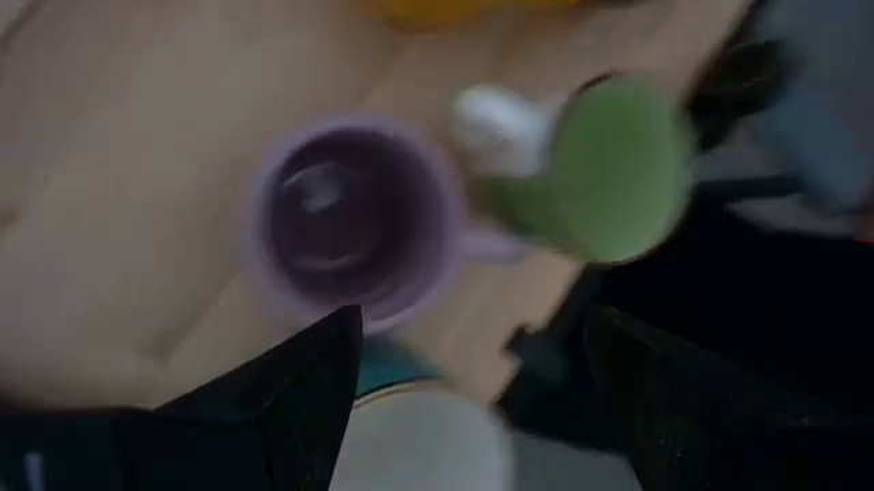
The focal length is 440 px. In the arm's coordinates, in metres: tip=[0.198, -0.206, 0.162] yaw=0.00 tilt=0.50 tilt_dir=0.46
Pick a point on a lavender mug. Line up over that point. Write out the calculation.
Lavender mug: pixel (362, 237)
Where the gripper would land: (383, 274)
Error right in the picture ~ -0.005 m
Error up in the picture ~ 0.014 m
Picture right, in the arm's axes = (cos(yaw), sin(yaw)) = (cos(0.00), sin(0.00)) = (1.000, 0.000)
Picture up, in the arm's axes = (-sin(yaw), cos(yaw)) = (0.000, 1.000)
Move = error right * picture right + error up * picture up = -0.005 * (1.000, 0.000) + 0.014 * (0.000, 1.000) = (-0.005, 0.014) m
New position = tip + move = (0.198, -0.206) + (-0.005, 0.014) = (0.193, -0.192) m
Distance to move = sqrt((-0.005)**2 + 0.014**2) = 0.015 m
Lined up before moving (within 0.02 m)? 0.015 < 0.02, so yes
